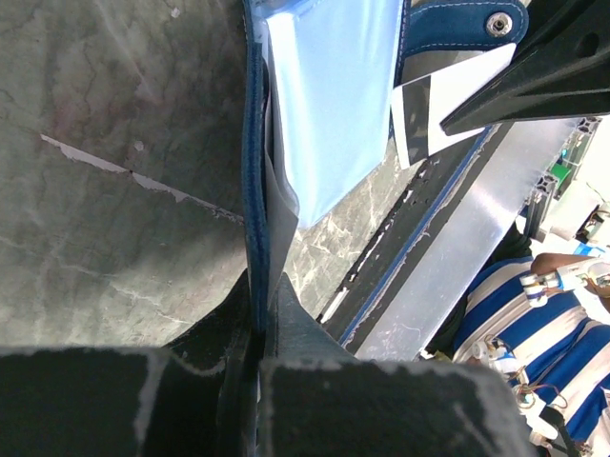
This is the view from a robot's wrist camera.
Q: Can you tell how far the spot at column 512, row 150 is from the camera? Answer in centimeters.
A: 43.6 centimeters
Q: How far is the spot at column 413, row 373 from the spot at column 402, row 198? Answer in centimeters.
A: 26.2 centimeters
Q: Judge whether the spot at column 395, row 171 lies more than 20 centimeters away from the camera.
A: yep
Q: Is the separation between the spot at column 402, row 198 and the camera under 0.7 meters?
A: yep
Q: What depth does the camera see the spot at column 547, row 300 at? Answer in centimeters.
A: 102.4 centimeters
